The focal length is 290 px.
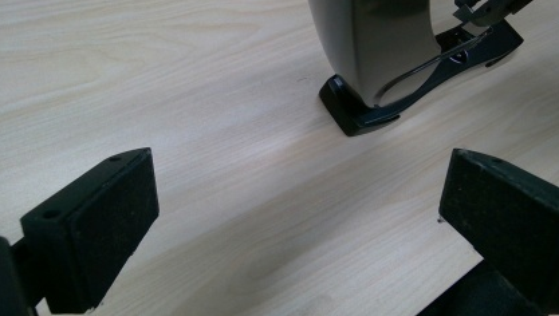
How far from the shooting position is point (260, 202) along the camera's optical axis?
184 mm

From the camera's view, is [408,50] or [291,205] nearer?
[408,50]

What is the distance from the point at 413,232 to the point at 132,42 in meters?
0.240

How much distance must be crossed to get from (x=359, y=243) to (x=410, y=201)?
0.052m

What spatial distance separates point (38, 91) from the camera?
0.585 ft

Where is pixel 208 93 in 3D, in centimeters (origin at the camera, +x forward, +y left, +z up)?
(20.4, 5.0, 4.6)

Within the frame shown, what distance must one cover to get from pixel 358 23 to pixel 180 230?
0.140 m

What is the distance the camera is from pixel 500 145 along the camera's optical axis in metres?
0.248

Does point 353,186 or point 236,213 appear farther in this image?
point 353,186

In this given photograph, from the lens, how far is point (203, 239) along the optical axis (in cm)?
16.8

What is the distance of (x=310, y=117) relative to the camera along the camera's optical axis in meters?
0.216

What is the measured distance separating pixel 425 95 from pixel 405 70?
0.127 metres

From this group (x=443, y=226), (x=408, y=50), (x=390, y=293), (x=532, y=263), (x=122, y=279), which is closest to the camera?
(x=532, y=263)

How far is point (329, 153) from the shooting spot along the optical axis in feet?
0.682

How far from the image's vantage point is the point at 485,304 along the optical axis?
0.192 meters

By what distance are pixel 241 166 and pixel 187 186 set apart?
0.120ft

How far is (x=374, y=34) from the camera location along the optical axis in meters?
0.110

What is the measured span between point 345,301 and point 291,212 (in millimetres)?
62

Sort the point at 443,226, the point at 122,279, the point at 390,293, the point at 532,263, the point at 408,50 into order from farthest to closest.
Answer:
the point at 443,226 → the point at 390,293 → the point at 122,279 → the point at 408,50 → the point at 532,263

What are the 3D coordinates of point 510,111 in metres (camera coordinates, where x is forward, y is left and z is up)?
(0.267, -0.213, 0.043)

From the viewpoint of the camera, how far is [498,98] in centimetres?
27.0

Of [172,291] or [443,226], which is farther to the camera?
[443,226]

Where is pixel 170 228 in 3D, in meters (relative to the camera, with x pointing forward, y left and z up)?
(0.166, 0.063, -0.041)
